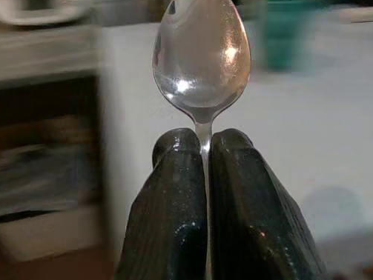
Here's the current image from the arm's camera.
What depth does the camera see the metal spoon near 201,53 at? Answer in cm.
11.6

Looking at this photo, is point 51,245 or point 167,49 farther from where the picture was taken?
point 51,245

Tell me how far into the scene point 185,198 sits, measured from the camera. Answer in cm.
6.4

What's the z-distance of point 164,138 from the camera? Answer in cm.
10.0

